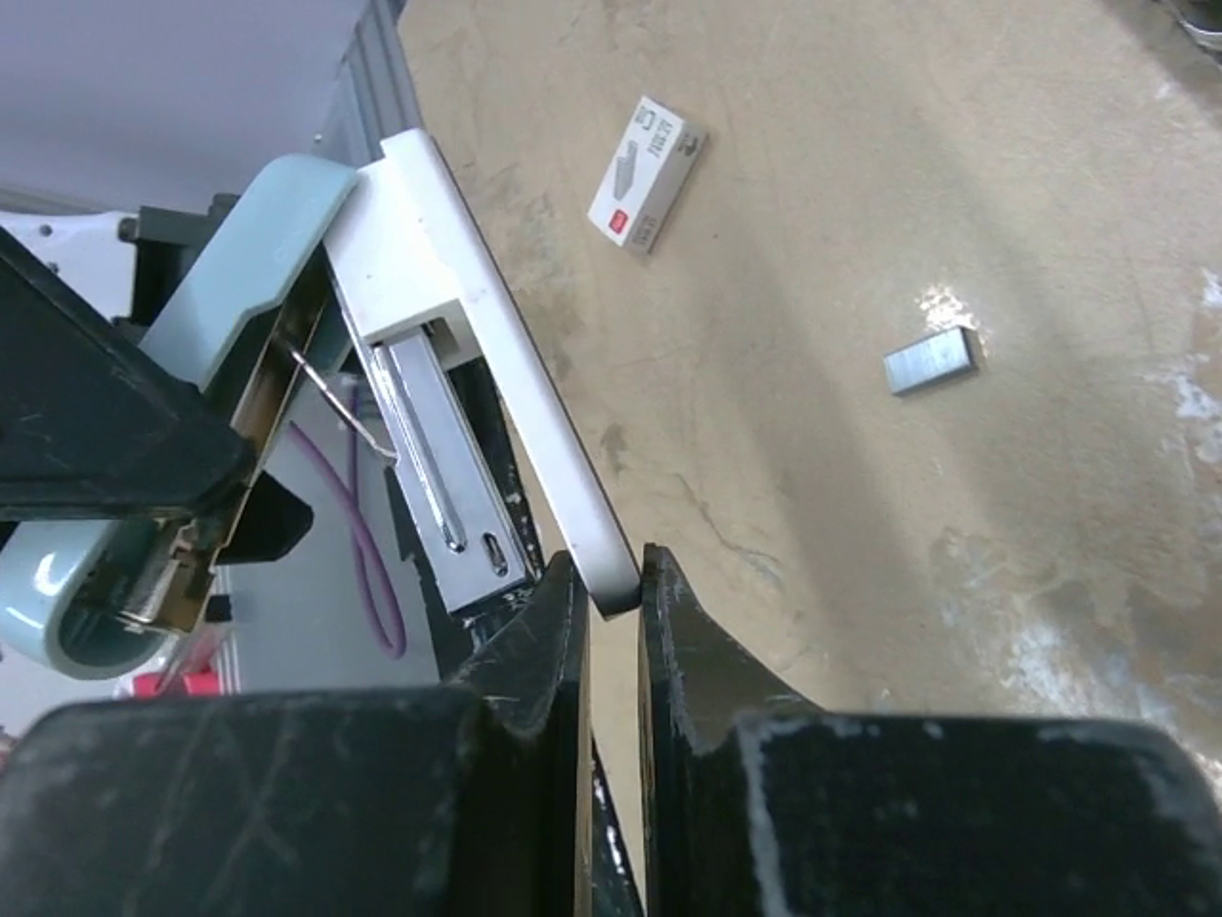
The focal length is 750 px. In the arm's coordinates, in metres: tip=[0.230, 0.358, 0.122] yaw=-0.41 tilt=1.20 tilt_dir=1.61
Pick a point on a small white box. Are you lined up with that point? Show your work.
Small white box: at (659, 148)
Spot straight below the gripper: (619, 560)
Offset right in the picture: about -0.081 m, ignoring height (the point only appears right of the landing spot because of the viewpoint)
Offset up in the picture: about 0.160 m
Picture right, in the arm's axes = (cos(yaw), sin(yaw)) = (cos(-0.41), sin(-0.41)) = (0.917, -0.399)
Picture up, in the arm's axes = (-sin(yaw), cos(yaw)) = (0.399, 0.917)
Move = offset right * picture right + offset up * picture up = -0.081 * (0.917, -0.399) + 0.160 * (0.399, 0.917) = (-0.010, 0.179) m
New position = tip + move = (0.230, 0.358) + (-0.010, 0.179) = (0.220, 0.537) m
Distance to move = sqrt((-0.010)^2 + 0.179^2) = 0.179 m
Lined up (within 0.02 m)? 0.179 >= 0.02, so no
